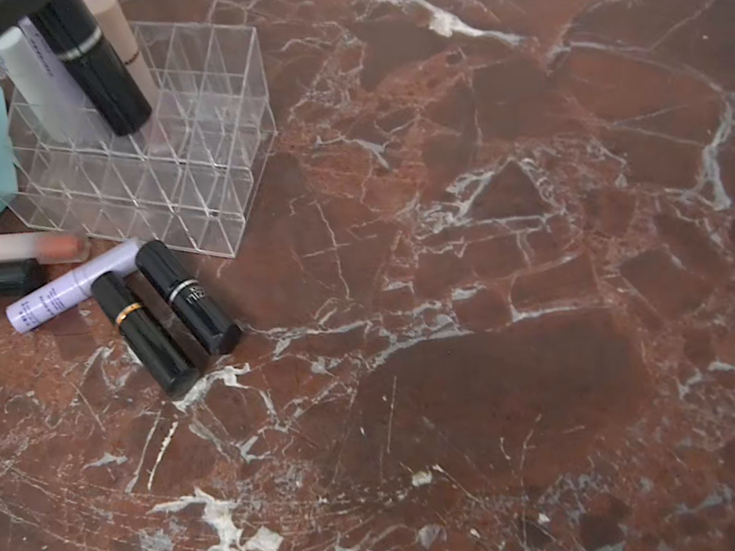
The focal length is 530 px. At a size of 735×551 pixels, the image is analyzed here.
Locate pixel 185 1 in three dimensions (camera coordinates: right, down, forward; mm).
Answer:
(-152, -211, 420)

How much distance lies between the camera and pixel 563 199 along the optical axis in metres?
0.32

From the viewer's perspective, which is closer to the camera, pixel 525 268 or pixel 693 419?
pixel 693 419

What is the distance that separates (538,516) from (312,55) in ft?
1.00

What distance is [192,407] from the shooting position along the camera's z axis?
0.862ft

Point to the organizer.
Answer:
(210,145)

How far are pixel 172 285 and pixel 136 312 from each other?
0.02 metres

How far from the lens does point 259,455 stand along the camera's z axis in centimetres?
25.2

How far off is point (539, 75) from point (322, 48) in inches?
5.89

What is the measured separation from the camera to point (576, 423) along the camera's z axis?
10.20 inches

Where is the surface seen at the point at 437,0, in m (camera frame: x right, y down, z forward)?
(0.048, -0.191, 0.404)

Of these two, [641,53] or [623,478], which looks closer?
[623,478]

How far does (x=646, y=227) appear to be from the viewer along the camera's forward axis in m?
0.31

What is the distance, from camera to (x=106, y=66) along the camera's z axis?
0.20m

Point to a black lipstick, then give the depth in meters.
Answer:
[95, 66], 0.195 meters

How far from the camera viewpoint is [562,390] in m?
0.27

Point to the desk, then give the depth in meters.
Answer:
(543, 290), 0.291 meters

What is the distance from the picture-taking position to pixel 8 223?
321 millimetres

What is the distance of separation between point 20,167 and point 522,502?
360 millimetres

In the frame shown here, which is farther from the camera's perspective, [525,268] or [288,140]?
[288,140]
